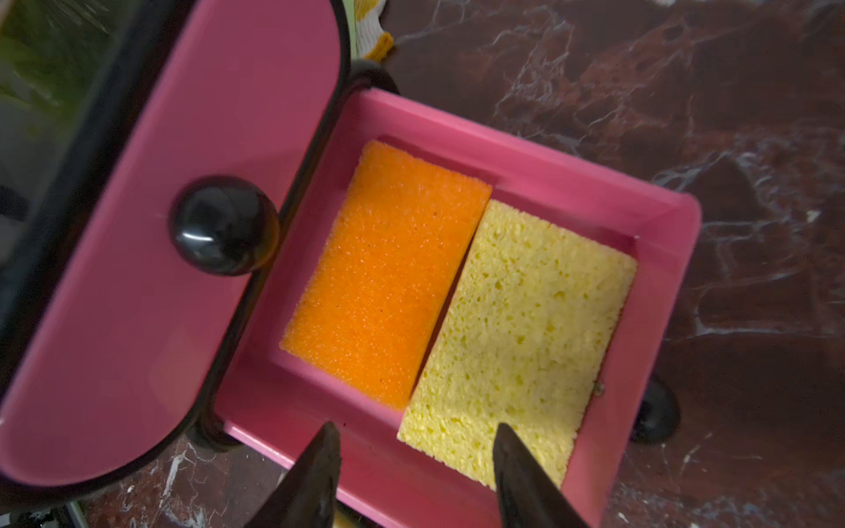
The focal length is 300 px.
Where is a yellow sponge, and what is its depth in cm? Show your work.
Location: (544, 284)
Edges: (471, 477), (569, 231)
Size in the image = √((569 − 471)² + (477 − 231)²) = 265 px
Real size ≈ 12.0 cm
Depth = focal length × real size / size in the image = 300 × 12.0 / 265 = 13.6 cm
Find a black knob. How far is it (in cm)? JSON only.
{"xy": [224, 218], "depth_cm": 8.7}
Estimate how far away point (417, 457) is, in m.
0.153
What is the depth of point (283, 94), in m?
0.110
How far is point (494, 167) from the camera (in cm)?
15.9
